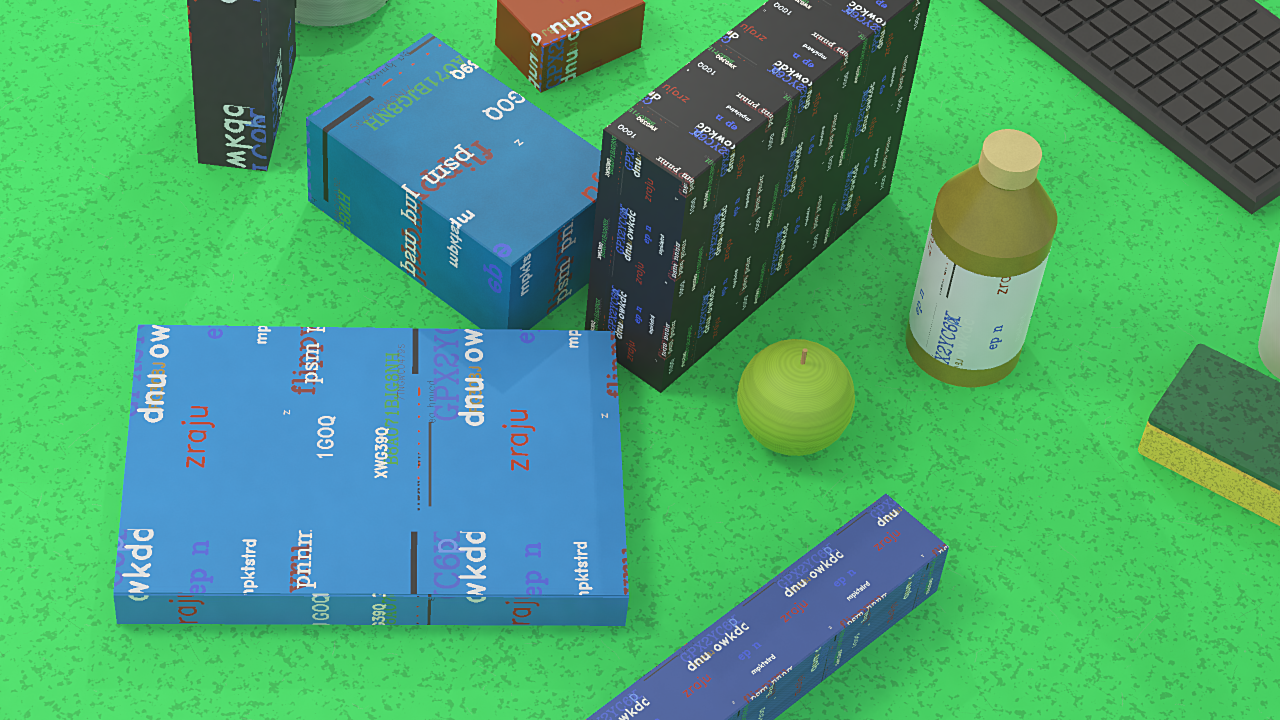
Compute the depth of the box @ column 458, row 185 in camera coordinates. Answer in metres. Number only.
1.45
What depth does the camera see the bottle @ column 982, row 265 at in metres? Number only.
1.40
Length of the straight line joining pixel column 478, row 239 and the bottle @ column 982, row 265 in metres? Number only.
0.26
